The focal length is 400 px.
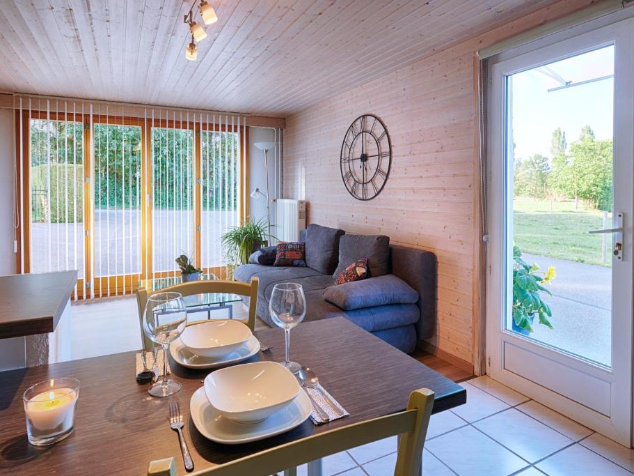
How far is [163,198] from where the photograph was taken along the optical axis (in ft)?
17.5

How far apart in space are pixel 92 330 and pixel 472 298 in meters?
3.52

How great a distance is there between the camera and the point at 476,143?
284cm

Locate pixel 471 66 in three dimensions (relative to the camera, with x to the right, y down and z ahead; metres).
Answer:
(1.12, -1.24, 2.89)

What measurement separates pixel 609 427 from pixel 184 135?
5.34 metres

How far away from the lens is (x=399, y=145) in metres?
3.64

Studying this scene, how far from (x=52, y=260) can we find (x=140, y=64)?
111 inches

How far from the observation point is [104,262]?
16.8 feet

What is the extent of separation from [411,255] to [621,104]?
1.68 m

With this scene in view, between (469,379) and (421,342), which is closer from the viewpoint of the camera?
(469,379)

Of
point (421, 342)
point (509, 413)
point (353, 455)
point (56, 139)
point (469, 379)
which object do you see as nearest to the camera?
point (353, 455)

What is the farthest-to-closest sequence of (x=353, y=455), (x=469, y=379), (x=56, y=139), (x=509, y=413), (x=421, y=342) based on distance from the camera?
(x=56, y=139), (x=421, y=342), (x=469, y=379), (x=509, y=413), (x=353, y=455)

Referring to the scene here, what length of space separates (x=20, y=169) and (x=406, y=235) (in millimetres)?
4542

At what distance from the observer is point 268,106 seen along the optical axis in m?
5.34

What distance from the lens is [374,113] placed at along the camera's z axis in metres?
3.97

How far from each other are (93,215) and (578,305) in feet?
16.9

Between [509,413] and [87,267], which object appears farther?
[87,267]

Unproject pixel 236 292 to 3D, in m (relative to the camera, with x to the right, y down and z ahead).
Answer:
(-0.35, 0.23, 1.71)

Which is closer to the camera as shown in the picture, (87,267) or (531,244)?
(531,244)

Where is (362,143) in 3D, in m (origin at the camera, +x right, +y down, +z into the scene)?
(0.47, -0.99, 4.19)

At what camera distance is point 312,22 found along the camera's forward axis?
2689mm

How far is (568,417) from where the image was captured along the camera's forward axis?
238cm

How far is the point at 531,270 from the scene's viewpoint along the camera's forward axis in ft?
8.70
